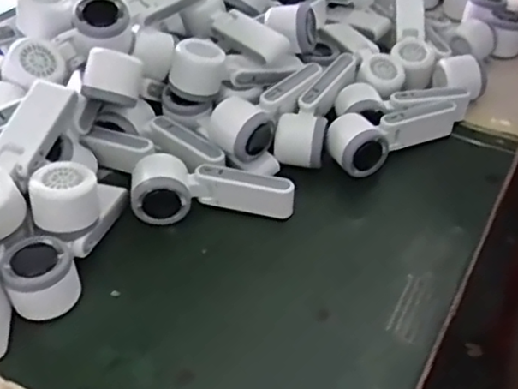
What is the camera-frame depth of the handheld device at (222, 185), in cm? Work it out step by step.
Edge pixels: (130, 189), (294, 189)
Actual size across the view ≈ 17.4 cm
Size in the image = 294 − 130 = 164 px
Focal length ≈ 630 px
Depth = focal length × actual size ÷ size in the image = 630 × 17.4 ÷ 164 = 66.8 cm
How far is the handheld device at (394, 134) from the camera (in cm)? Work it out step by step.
Edge pixels: (325, 144), (452, 127)
Actual size across the view ≈ 15.3 cm
Size in the image = √((452 − 325)² + (144 − 127)²) = 128 px
Depth = focal length × actual size ÷ size in the image = 630 × 15.3 ÷ 128 = 75.3 cm
